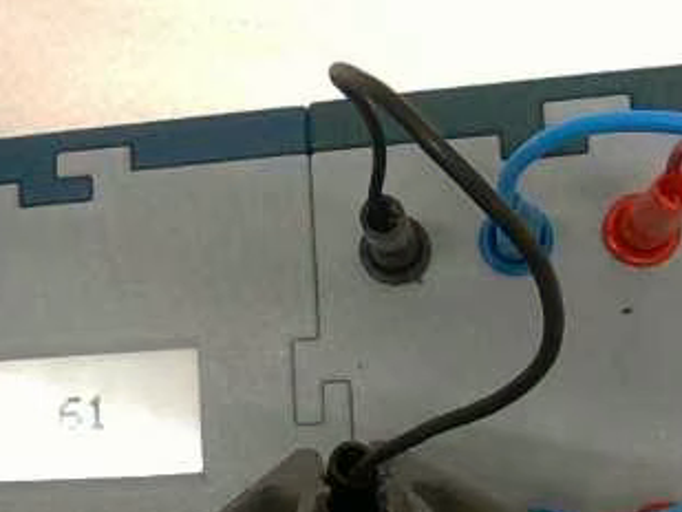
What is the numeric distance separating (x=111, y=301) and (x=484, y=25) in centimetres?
15.2

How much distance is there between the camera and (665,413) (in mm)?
177

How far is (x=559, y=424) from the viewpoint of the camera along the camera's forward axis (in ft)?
0.587

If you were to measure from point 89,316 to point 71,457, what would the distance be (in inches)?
1.17

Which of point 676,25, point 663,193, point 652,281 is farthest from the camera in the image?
point 676,25

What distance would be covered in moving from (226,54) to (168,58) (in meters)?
0.019

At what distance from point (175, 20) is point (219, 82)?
0.026 m

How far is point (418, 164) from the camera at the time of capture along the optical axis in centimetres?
19.1

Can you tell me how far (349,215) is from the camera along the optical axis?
191mm

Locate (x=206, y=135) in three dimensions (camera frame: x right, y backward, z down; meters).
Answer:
(-0.029, -0.198, -0.025)

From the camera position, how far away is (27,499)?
0.622 ft

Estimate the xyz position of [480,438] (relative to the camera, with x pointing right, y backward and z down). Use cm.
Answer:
(2.6, -18.0, 3.5)

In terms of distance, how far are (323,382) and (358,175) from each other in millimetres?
42

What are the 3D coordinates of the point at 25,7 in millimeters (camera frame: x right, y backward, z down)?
(-104, -307, -81)

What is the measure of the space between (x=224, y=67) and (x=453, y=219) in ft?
0.435

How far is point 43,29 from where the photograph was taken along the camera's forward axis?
0.305 meters

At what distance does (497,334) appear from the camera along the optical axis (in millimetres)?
183

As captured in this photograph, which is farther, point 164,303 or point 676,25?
point 676,25

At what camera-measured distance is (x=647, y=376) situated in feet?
0.586

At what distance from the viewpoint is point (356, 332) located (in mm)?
186

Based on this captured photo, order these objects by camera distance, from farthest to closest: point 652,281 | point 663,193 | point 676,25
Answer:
point 676,25 > point 652,281 > point 663,193

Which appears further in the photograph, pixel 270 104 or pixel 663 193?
pixel 270 104
